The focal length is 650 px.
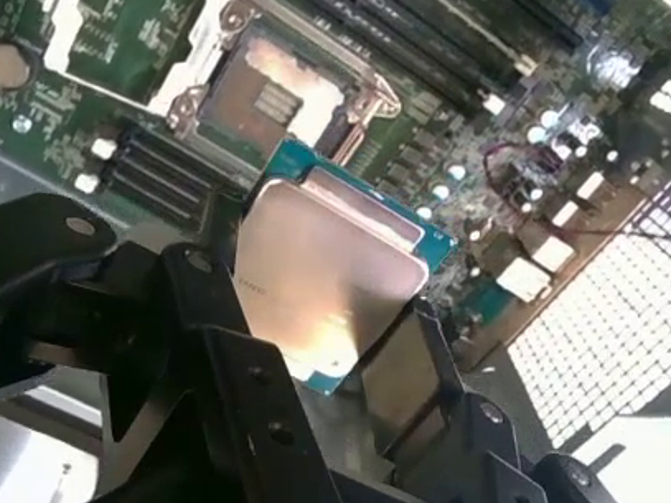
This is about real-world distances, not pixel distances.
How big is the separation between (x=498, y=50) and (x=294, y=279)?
20.2cm

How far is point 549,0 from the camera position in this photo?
301 mm

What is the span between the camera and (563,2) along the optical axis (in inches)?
11.89

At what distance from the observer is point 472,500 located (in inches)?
3.56

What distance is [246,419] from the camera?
7.6 centimetres

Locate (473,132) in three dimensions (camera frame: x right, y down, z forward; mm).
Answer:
(67, -57, 326)

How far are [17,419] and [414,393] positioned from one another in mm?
145

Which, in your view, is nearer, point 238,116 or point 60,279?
point 60,279

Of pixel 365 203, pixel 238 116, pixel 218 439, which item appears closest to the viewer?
pixel 218 439

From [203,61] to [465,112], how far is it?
0.124 metres

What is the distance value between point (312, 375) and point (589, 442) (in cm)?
14.3

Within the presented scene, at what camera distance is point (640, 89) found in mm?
321

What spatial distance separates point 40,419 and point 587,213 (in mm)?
266

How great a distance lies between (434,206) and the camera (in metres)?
0.343

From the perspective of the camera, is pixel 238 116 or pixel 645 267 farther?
pixel 238 116

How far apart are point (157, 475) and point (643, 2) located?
0.249m

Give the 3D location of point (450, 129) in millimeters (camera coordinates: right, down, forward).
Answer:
(55, -59, 325)

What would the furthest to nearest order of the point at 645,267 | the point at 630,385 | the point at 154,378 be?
the point at 645,267, the point at 630,385, the point at 154,378

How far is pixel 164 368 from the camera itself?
0.302 ft

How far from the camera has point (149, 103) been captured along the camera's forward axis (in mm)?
299

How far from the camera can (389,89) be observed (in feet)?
1.030

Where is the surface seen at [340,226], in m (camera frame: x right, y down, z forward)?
(0.001, -0.005, 0.136)
